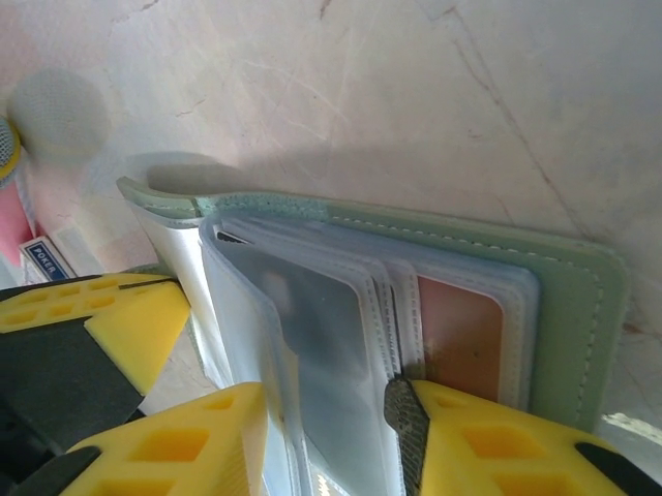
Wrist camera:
**Question:** Depth ordering question: the spot at pixel (90,47) in front of the spot at pixel (427,92) relative to the camera? Write 1 for yes and 0 for no.
**Answer:** 0

**Question:** Depth ordering question: the spot at pixel (167,424) in front of the dark card seen at (321,310) relative to the camera? Write 1 for yes and 0 for no.
**Answer:** 1

**Question:** Depth ordering question: the red credit card seen at (465,332) in front of the spot at pixel (374,456) relative to the camera? Write 1 for yes and 0 for no.
**Answer:** 1

